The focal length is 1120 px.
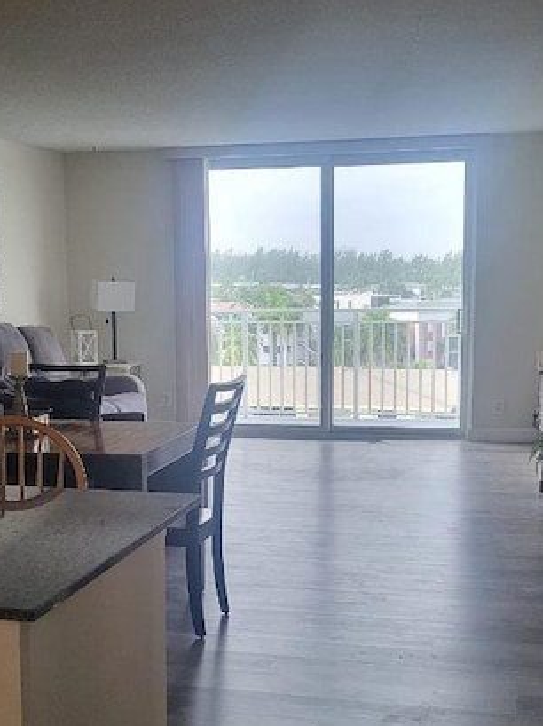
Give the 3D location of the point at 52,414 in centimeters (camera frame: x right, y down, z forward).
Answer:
(-101, 24, 509)

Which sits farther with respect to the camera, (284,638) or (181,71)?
(181,71)

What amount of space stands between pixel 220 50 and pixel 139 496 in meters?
3.12

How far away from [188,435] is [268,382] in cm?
514

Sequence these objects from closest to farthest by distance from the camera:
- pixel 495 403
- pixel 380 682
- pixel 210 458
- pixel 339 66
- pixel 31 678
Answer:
pixel 31 678 < pixel 380 682 < pixel 210 458 < pixel 339 66 < pixel 495 403

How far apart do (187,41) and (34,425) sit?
8.11 ft

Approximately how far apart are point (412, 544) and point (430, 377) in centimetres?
377

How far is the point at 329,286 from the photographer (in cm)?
924

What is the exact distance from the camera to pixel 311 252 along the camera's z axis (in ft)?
30.6

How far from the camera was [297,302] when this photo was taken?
9418 mm

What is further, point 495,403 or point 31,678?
point 495,403

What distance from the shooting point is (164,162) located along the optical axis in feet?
31.1

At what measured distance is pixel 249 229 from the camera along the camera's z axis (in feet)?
31.1

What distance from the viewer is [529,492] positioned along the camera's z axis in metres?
6.97

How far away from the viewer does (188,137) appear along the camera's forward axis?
862 cm

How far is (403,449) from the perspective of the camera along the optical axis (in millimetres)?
8615

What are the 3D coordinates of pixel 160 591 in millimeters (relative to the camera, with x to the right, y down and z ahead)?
(-254, 524, 2518)

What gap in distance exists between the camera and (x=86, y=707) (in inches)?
82.4

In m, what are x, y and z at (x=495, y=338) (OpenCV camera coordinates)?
(1.76, -0.19, 8.99)

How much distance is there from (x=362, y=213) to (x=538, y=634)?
17.8 ft

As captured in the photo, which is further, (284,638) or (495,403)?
(495,403)

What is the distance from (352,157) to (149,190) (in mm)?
1752

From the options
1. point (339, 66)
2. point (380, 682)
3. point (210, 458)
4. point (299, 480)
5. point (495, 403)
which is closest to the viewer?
point (380, 682)
